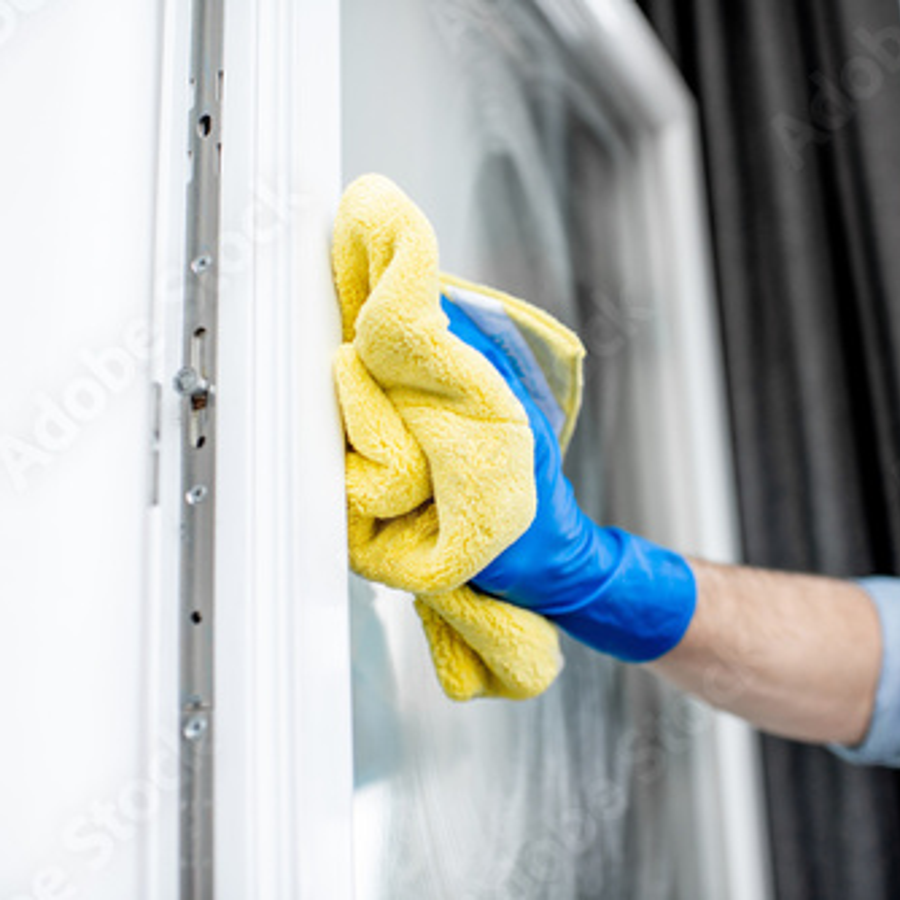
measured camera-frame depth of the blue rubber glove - 562 millimetres
